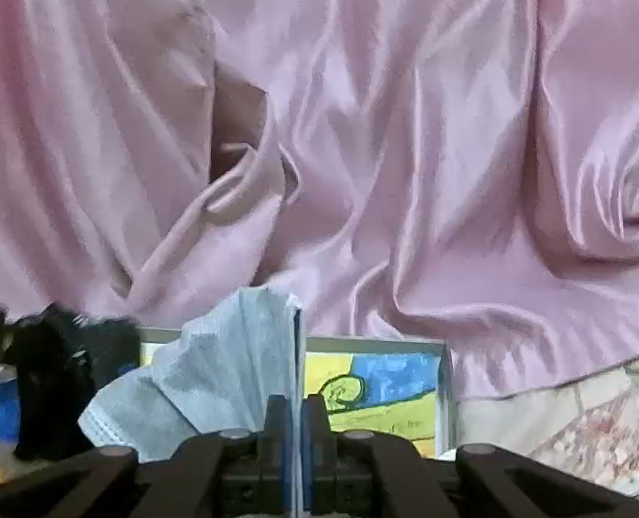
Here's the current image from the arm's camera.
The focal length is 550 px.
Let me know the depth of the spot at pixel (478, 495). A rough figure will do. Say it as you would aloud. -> eight centimetres
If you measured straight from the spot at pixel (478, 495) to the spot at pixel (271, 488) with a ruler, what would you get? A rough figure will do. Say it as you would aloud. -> three centimetres
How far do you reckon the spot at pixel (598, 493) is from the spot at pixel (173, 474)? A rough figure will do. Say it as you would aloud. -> seven centimetres
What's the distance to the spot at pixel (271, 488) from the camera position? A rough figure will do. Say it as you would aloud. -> nine centimetres
